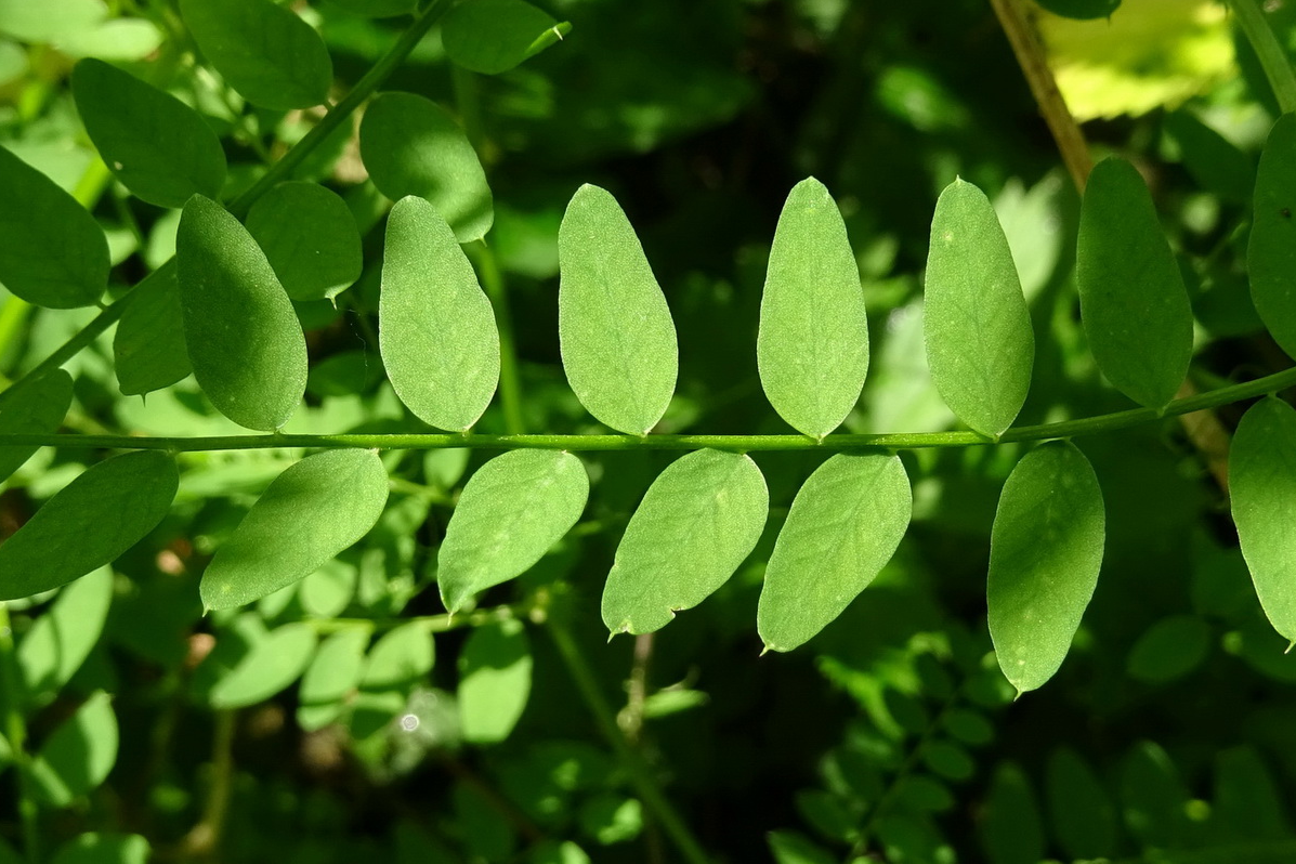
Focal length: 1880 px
Q1. Checking: how far is the green leaflet near [812, 315] from my camera right now? Answer in a sentence.
A1. The green leaflet near [812, 315] sits about 16.6 cm away.

Q2. How much is the width of the green leaflet near [812, 315]? Tell me briefly.
A2. Probably around 1.0 cm.

Q3. Can you estimate how long the green leaflet near [812, 315] is? Tell me briefly.
A3. Approximately 2.3 cm.

